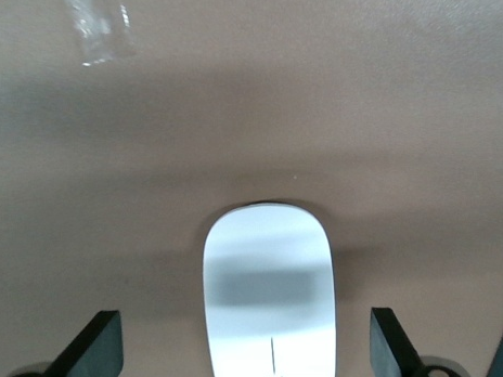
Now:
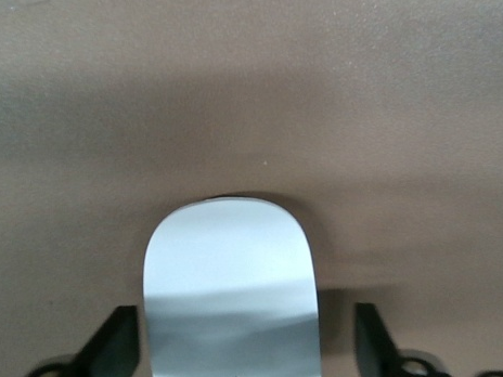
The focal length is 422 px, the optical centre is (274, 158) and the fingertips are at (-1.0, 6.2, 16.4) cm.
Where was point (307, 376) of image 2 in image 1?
[324, 312]
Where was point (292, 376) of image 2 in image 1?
[312, 311]
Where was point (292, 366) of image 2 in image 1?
[312, 305]
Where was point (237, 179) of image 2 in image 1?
[273, 187]
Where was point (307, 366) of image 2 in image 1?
[324, 307]
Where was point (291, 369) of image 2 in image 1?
[311, 307]
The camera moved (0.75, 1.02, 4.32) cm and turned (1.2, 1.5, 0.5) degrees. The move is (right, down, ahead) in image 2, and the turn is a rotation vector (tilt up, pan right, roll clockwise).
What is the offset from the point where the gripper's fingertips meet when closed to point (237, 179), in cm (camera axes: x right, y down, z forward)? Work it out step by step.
In image 1: (273, 187)
Lens distortion: small
Without the rotation = (273, 187) rotated by (-1.2, -1.5, -0.5) degrees = (262, 196)
Disparity in x = 262 − 237 = 25 px
Pixels from centre = 262 − 274 = -12 px
Depth = (focal length × move right − pixels from centre × move ahead) ÷ disparity = (422 × 0.75 − (-12) × 4.32) ÷ 25 = (316.5 − (-51.84)) ÷ 25 = 368.34 ÷ 25 = 14.7 cm
Right of the camera = (x − centre x) × depth ÷ focal length = (237 − 274) × 14.7 ÷ 422 = -1.3 cm
Down from the camera = (y − centre y) × depth ÷ focal length = (179 − 158) × 14.7 ÷ 422 = 0.7 cm
From the fingertips = (right, down, depth) − fingertips = (-1.3, 0.7, 14.7) − (-1.0, 6.2, 16.4) = (-0.3, -5.5, -1.7) cm
Between the fingers? no
